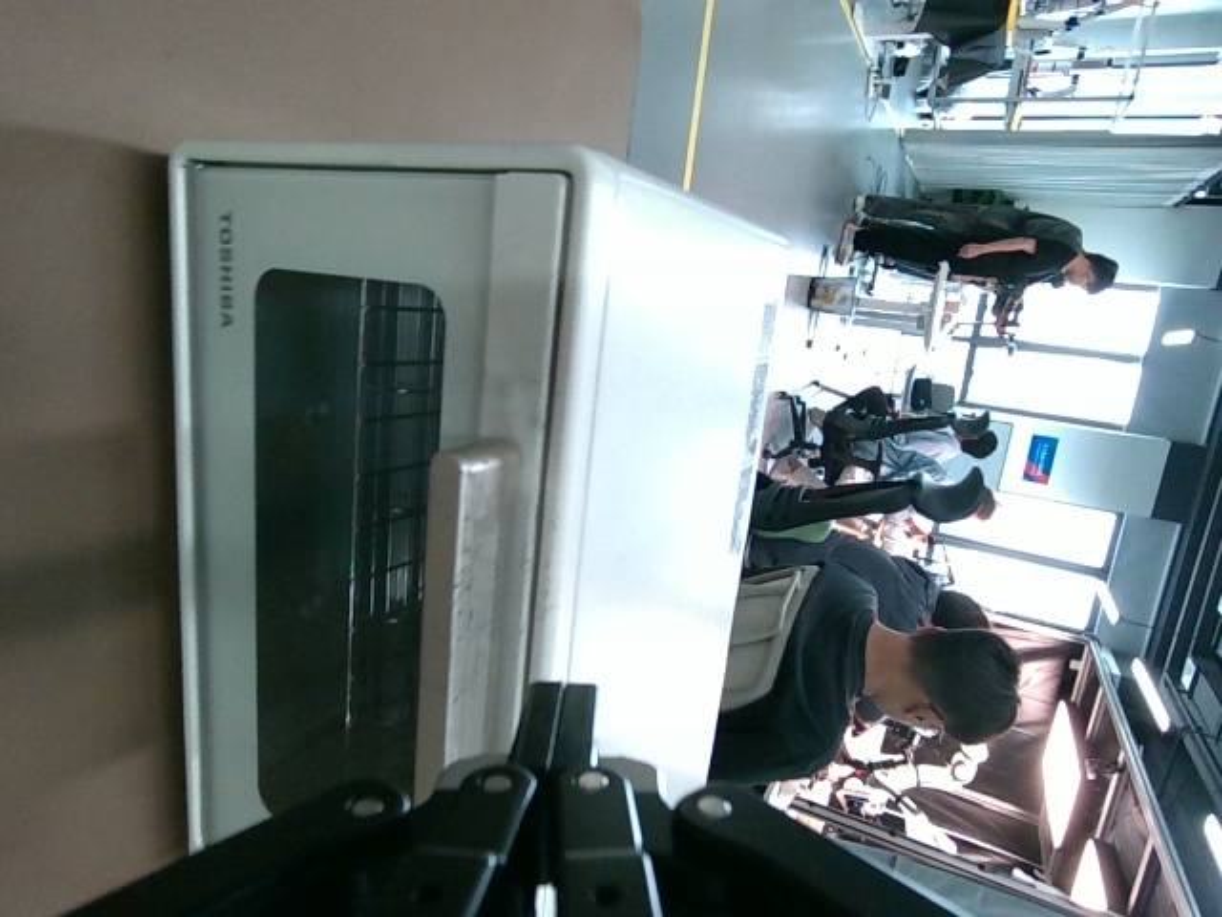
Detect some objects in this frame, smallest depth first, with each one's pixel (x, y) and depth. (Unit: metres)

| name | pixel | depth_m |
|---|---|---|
| white toaster oven | [461, 428] | 0.223 |
| white plastic chair | [766, 604] | 1.414 |

